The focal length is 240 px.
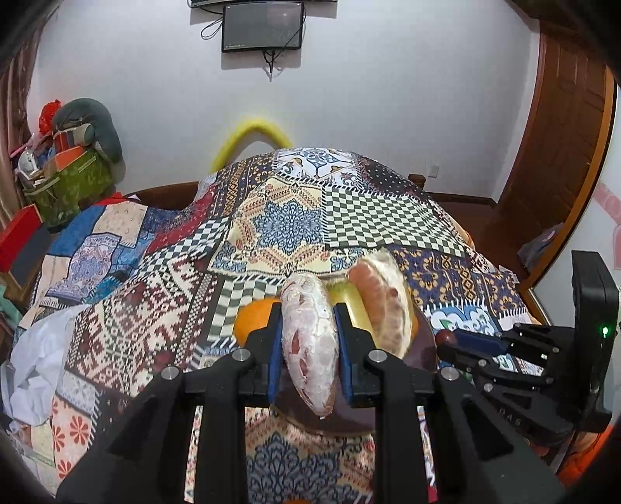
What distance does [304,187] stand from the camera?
1.554ft

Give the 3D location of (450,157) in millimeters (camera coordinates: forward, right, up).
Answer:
(1483, 1050, 697)

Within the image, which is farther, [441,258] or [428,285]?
[441,258]

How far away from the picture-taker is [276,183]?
45.0 centimetres

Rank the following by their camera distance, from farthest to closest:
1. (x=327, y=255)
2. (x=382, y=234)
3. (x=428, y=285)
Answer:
(x=382, y=234)
(x=327, y=255)
(x=428, y=285)

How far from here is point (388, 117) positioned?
123.9 cm

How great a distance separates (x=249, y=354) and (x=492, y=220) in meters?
2.305

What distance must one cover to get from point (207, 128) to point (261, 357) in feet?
4.535

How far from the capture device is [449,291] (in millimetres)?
293

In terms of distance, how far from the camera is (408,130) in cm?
131.3

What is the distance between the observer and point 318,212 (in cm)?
43.7

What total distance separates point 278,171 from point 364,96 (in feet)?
3.422

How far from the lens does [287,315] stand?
0.109m

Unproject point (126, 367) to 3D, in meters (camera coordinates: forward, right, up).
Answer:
(0.179, -0.204, -0.130)

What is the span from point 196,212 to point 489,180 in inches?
90.77

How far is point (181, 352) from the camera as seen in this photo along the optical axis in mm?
199

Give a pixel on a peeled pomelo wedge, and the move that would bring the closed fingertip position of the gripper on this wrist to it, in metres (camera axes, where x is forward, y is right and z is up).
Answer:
(309,341), offset (-0.038, 0.000, -0.003)

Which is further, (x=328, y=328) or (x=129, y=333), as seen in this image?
(x=129, y=333)

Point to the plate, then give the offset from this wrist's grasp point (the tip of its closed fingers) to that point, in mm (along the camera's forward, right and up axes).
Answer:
(425, 349), offset (85, 120, -70)
